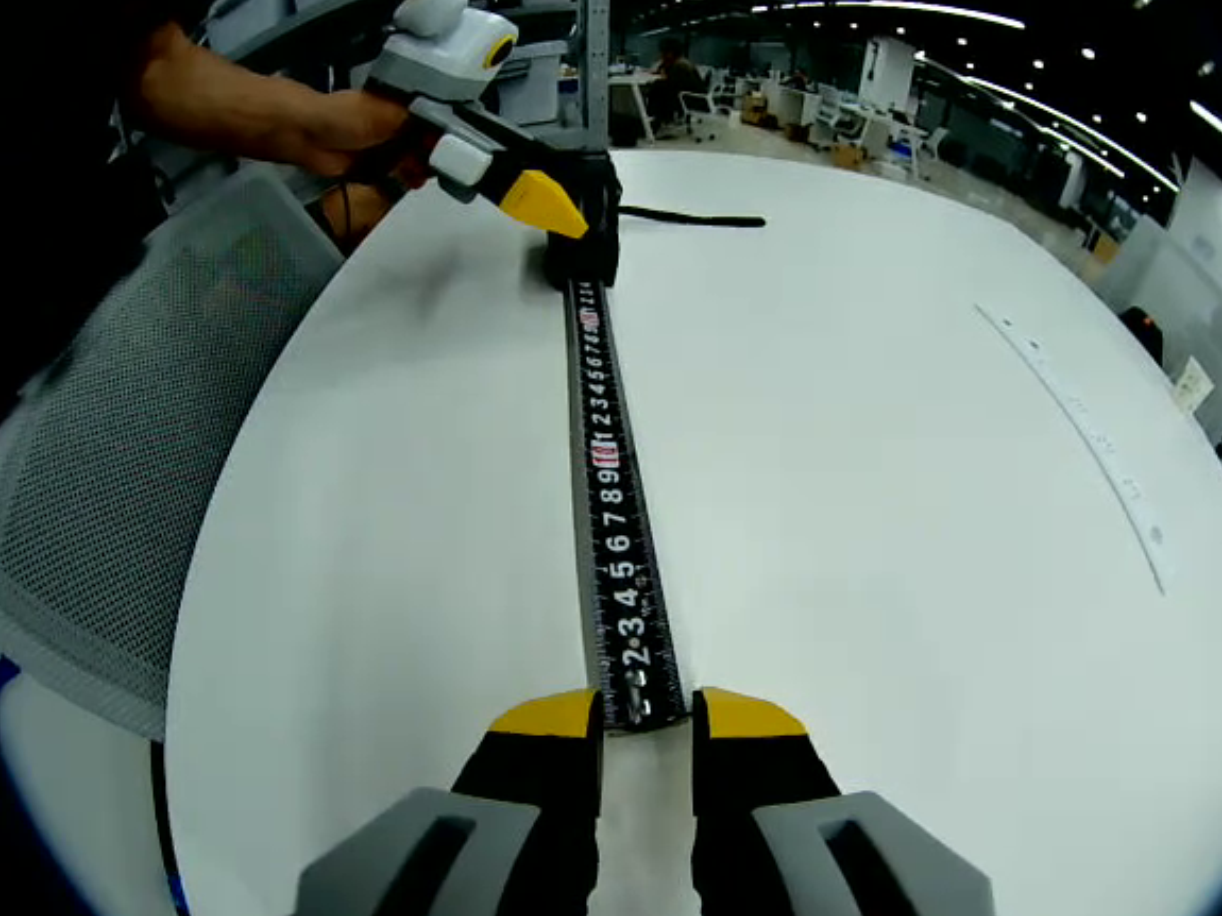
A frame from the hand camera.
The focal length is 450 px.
Question: The tape measure — how wide is it in reality (centimetres)?
Answer: Roughly 2.5 centimeters.

Question: What's the distance to the tape measure from the camera position (centimetres)?
Answer: Roughly 14.9 centimeters.

